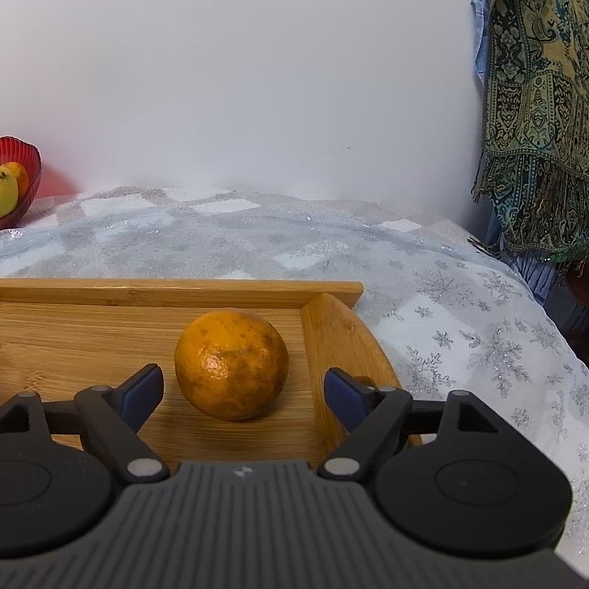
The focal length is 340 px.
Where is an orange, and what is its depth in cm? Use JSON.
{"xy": [229, 359], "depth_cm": 13.8}
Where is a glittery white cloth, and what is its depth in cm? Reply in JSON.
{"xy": [453, 320], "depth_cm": 23.9}
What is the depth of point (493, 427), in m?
0.06
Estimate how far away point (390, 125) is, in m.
0.45
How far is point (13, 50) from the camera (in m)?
0.37
